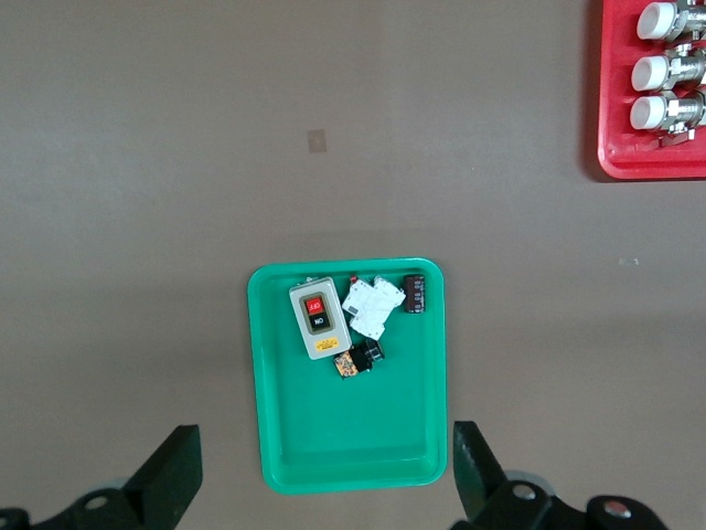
(1) To centre the red tray at x=629, y=154, which direction would be productive to pan, left or right?
Solution: Right.
(2) Suppose a robot must pull the red tray at x=629, y=154, not push it, so it ends up further off-centre in the image. Which side of the red tray at x=629, y=154 should the gripper hold, left or right?
Solution: Right.
